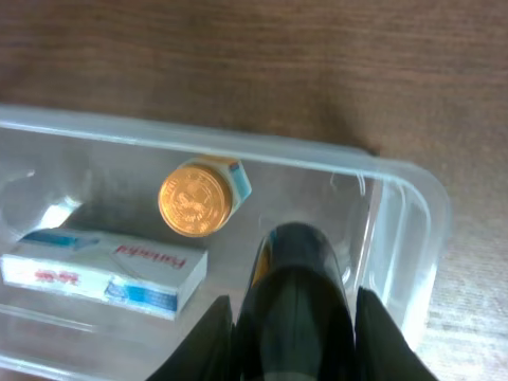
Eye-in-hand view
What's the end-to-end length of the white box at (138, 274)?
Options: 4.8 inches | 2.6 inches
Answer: 4.8 inches
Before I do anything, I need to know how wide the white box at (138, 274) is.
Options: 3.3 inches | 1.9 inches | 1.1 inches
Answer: 1.9 inches
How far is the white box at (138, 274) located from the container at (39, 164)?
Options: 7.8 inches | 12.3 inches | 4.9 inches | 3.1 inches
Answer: 4.9 inches
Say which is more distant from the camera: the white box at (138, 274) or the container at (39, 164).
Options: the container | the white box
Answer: the container
